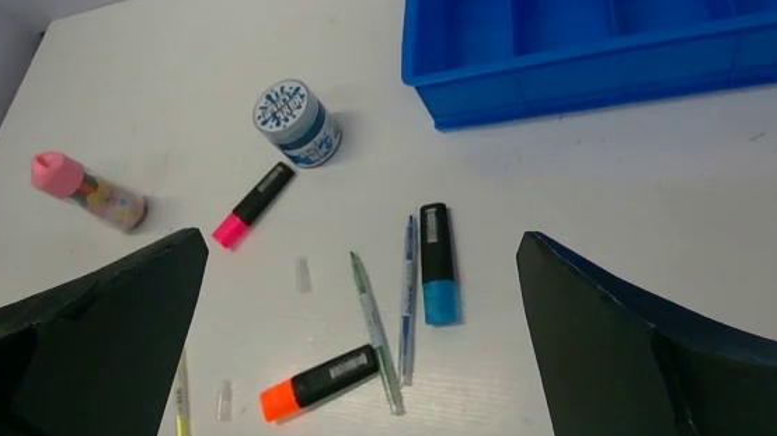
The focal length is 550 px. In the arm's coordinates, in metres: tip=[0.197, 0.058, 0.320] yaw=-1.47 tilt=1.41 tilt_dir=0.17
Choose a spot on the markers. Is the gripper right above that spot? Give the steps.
Markers: at (320, 382)
Where the gripper would land: (542, 397)
Error right in the image ≈ -0.170 m
Error up in the image ≈ 0.018 m
Image right, in the arm's axes = (cos(yaw), sin(yaw)) = (cos(-1.47), sin(-1.47)) = (0.101, -0.995)
Image up, in the arm's axes = (-sin(yaw), cos(yaw)) = (0.995, 0.101)
Move = error right * image right + error up * image up = -0.170 * (0.101, -0.995) + 0.018 * (0.995, 0.101) = (0.001, 0.171) m
Goal = tip + move = (0.197, 0.058) + (0.001, 0.171) = (0.198, 0.229) m
Length of the move = sqrt(0.001^2 + 0.171^2) = 0.171 m
Lined up (within 0.02 m)? 0.171 >= 0.02, so no
